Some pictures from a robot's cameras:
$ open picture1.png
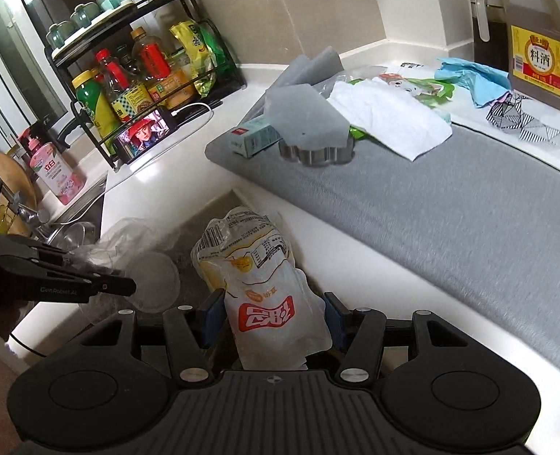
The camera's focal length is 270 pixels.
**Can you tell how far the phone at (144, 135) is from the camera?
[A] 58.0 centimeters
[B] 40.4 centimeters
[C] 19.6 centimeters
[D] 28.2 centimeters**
A

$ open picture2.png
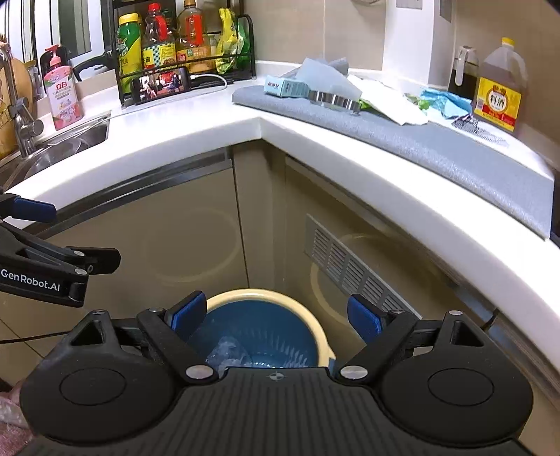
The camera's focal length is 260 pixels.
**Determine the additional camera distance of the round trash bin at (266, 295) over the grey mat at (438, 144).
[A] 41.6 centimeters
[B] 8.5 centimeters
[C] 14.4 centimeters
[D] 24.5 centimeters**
D

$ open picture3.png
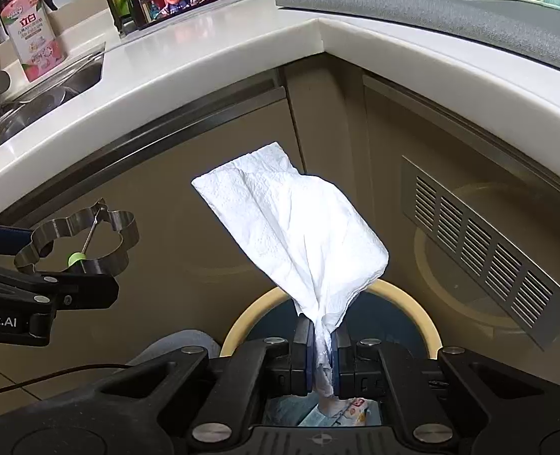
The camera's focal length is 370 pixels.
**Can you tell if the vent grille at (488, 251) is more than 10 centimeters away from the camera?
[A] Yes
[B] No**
A

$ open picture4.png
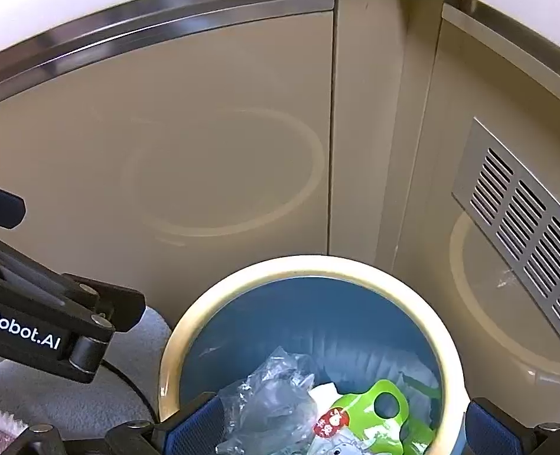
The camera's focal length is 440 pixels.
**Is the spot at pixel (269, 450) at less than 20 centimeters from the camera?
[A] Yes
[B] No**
B

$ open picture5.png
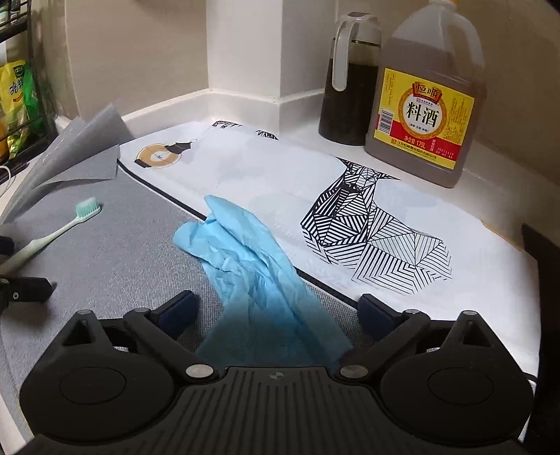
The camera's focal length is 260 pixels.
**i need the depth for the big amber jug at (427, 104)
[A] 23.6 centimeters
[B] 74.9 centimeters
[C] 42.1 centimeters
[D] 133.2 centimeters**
A

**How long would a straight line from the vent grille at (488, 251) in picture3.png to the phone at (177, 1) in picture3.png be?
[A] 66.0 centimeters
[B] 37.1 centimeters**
A

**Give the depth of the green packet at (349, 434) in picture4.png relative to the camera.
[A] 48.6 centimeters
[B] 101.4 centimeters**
A

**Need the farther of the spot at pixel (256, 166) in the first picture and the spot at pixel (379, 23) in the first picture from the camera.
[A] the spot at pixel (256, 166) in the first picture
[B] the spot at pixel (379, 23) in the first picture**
B

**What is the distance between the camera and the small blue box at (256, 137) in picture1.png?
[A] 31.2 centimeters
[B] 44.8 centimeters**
A

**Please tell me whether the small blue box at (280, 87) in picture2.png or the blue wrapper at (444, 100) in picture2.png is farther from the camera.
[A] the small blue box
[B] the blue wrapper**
B

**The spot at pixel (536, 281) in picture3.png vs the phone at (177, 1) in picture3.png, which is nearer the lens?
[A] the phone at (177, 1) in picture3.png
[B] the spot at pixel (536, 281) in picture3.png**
B

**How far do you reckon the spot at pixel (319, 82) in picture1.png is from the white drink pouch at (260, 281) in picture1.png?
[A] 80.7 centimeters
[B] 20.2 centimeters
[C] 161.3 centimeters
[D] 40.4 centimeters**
D

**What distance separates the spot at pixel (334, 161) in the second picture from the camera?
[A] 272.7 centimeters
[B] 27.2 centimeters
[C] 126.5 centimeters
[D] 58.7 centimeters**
B

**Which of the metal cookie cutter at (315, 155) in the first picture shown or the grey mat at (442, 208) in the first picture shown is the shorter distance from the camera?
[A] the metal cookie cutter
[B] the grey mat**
B

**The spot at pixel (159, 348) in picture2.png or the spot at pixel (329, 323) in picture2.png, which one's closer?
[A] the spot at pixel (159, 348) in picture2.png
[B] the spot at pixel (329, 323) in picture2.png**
A

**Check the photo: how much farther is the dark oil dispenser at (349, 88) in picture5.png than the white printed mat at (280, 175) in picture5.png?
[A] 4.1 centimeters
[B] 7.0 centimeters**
A

